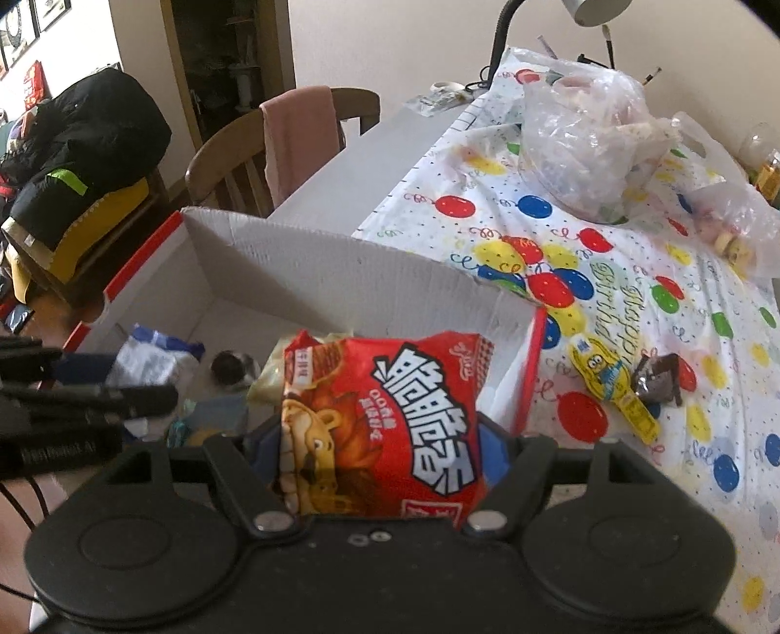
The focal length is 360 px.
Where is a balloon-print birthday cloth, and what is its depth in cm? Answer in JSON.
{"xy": [637, 283], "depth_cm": 34.5}
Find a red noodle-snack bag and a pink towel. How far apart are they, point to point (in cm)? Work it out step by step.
Red noodle-snack bag: pixel (380, 437), depth ≈ 12.0 cm
Pink towel: pixel (302, 126), depth ≈ 60.8 cm
Difference across the image ≈ 45.9 cm
Depth difference = 60.8 − 12.0 = 48.8 cm
Total distance = √(difference across the image² + depth difference²) = √(45.9² + 48.8²) = 67.0 cm
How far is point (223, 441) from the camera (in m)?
0.088
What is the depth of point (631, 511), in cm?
5.0
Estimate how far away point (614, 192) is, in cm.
36.6
